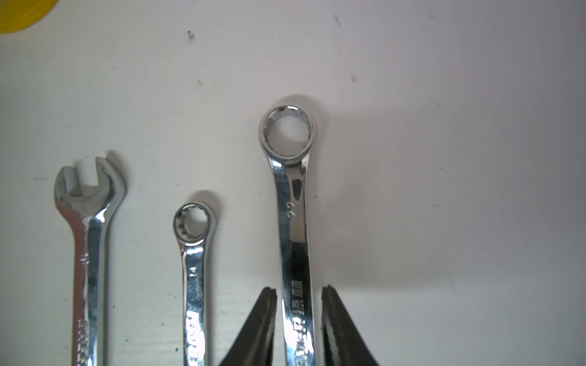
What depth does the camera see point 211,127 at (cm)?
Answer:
12.7 centimeters.
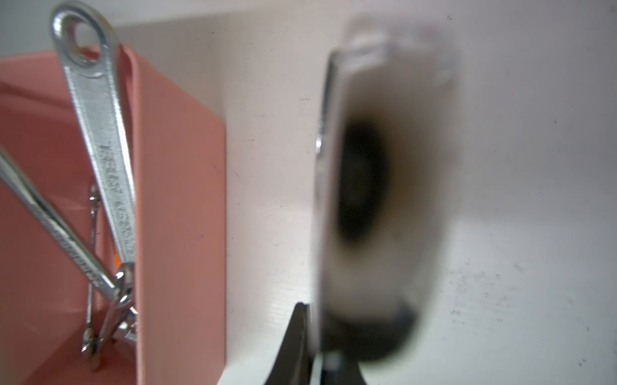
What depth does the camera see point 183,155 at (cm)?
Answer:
13.3 centimeters.
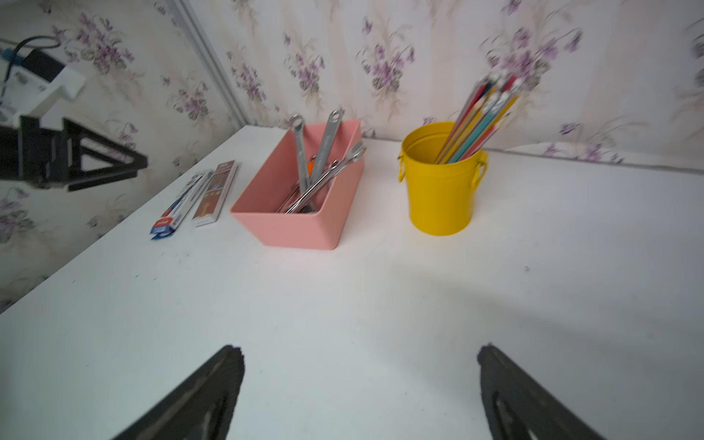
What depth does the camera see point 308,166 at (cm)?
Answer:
52.9 centimeters.
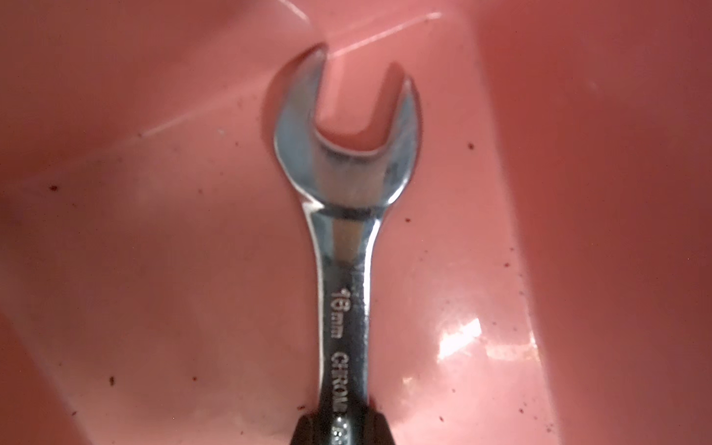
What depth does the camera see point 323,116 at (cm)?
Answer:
7.4 centimeters.
